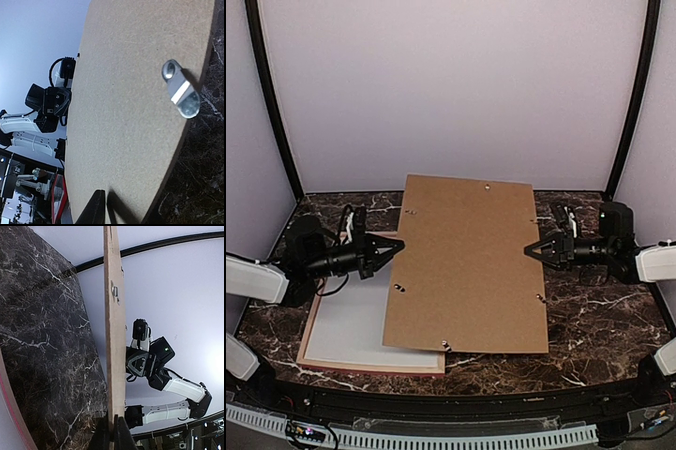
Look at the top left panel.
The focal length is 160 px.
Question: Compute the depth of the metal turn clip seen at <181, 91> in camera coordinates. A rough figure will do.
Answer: 2 inches.

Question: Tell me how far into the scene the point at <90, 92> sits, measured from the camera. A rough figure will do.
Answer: 8 inches.

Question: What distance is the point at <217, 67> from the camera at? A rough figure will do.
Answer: 10 inches.

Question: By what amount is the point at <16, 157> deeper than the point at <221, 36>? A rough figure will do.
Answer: 22 inches.

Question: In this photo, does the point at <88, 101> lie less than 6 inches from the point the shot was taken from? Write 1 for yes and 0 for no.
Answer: 0

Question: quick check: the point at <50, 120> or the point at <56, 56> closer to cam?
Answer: The point at <50, 120>.

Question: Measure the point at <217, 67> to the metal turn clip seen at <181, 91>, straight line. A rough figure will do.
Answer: 10 inches.

